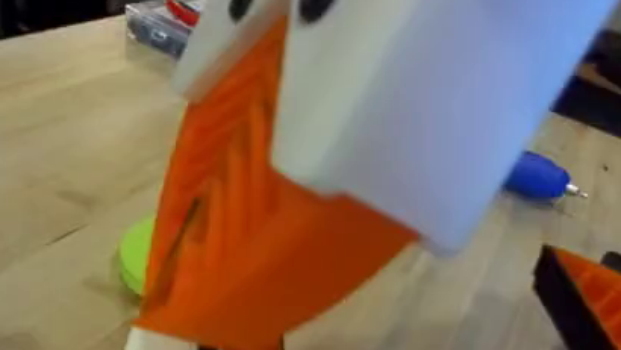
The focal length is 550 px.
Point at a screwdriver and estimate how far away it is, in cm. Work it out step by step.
Position in the image: (538, 179)
Edges: (543, 199), (557, 164)
Apparent size = sqrt((557 - 543)**2 + (199 - 164)**2) = 38 px
Actual size ~ 4.0 cm
Depth = focal length * actual size / apparent size = 550 * 4.0 / 38 = 57.9 cm
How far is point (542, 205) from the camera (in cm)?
62.3
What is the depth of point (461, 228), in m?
0.097
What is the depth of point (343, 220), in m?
0.097
